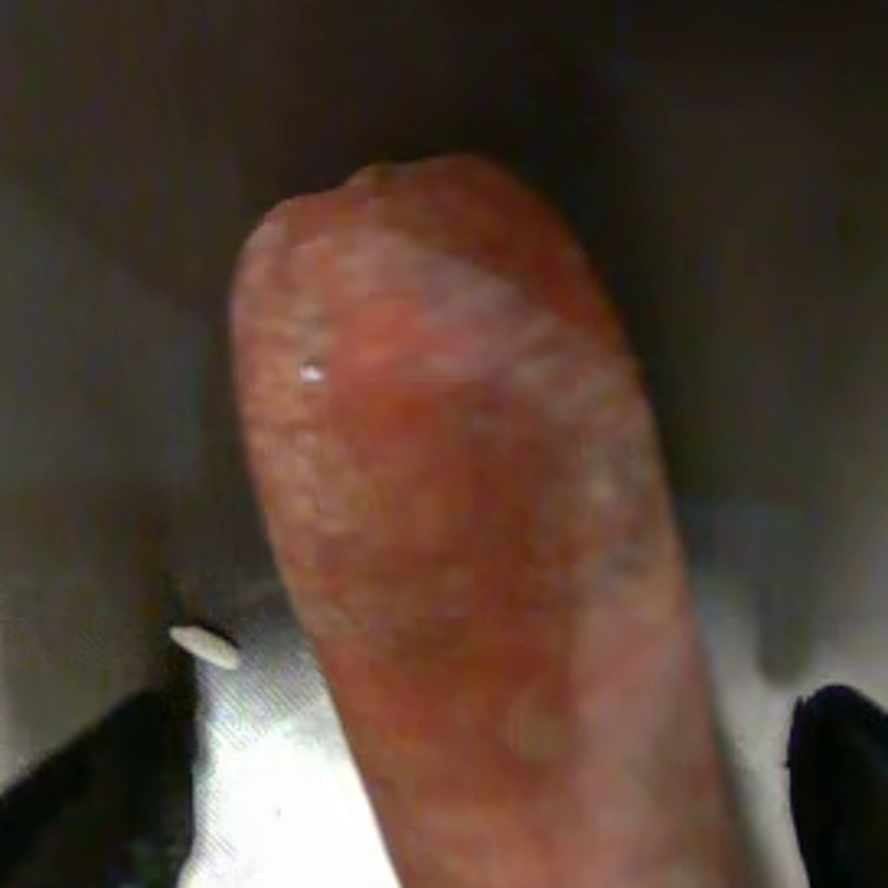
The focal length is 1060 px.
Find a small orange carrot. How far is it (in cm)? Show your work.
Location: (471, 533)
Edge pixels: (299, 617), (676, 535)
Apparent size = √((676 - 299)² + (617 - 535)²) = 386 px
Actual size ≈ 2.6 cm
Depth = focal length × actual size / apparent size = 1060 × 2.6 / 386 = 7.1 cm
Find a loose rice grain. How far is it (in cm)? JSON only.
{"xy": [207, 648], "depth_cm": 9.4}
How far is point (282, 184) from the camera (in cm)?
8.4
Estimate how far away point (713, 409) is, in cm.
9.5
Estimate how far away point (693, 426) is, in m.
0.10
